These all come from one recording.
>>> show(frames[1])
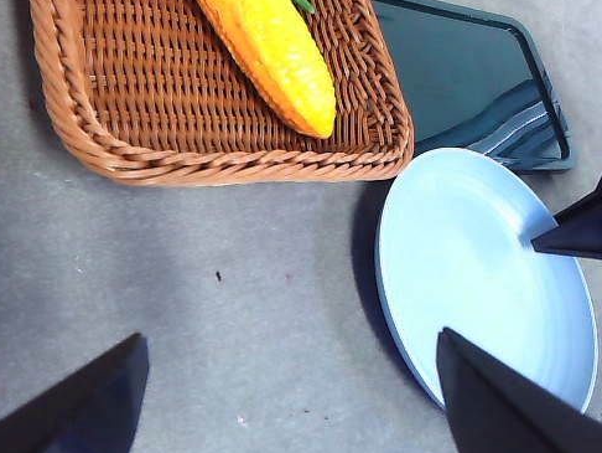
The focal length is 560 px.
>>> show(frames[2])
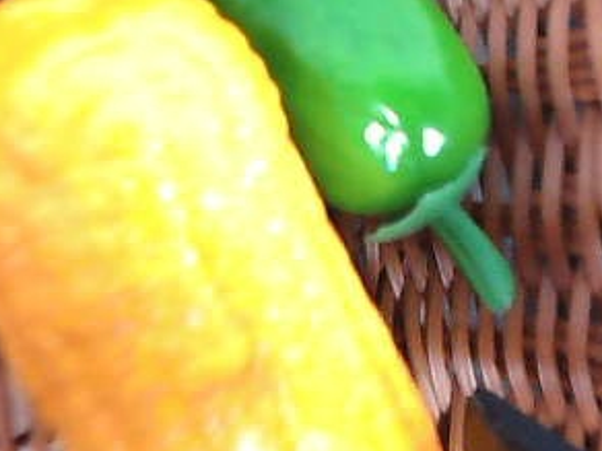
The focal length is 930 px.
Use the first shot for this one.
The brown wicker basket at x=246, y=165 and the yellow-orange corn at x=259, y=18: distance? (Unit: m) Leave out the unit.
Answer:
0.099
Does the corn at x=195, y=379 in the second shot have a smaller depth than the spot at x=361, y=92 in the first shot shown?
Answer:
Yes
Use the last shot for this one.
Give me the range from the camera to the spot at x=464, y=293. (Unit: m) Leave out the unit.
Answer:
0.160
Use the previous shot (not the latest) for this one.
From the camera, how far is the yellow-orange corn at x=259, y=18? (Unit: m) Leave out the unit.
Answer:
0.307
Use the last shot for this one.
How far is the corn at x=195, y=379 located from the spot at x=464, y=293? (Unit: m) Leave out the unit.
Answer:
0.063
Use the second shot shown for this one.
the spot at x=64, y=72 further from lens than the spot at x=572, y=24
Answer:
No
